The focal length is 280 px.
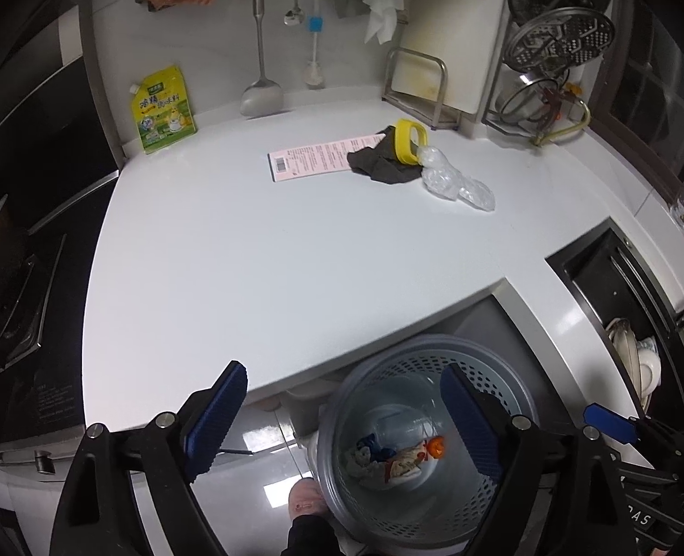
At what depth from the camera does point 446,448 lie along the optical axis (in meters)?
0.422

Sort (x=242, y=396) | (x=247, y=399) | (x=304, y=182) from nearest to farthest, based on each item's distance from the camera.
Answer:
(x=242, y=396)
(x=247, y=399)
(x=304, y=182)

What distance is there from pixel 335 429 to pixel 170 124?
0.631 metres

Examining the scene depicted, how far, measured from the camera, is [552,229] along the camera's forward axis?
13.80 inches

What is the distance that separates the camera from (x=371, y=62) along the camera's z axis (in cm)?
54.5

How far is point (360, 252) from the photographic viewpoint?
0.288 metres

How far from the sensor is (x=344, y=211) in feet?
1.071

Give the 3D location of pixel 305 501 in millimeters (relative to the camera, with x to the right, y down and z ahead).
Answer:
(-120, 709, 660)

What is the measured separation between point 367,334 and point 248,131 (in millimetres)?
471

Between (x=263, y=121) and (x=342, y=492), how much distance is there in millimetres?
649

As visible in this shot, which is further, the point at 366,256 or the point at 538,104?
the point at 538,104

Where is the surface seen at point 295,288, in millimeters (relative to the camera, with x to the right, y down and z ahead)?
(-44, 10, 257)

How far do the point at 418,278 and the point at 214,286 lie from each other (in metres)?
0.206

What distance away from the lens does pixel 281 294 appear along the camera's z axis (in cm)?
25.2

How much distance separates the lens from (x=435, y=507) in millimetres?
288

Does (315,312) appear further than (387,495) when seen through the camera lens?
No

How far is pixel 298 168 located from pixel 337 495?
404 millimetres

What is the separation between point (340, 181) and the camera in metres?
0.366

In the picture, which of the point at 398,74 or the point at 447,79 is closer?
the point at 447,79

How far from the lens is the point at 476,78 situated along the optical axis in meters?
0.374

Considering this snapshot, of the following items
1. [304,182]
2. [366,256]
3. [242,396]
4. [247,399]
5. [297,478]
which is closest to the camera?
[242,396]

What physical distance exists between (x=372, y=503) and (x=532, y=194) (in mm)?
596

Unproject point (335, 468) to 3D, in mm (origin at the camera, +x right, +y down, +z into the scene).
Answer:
(-7, 190, 228)
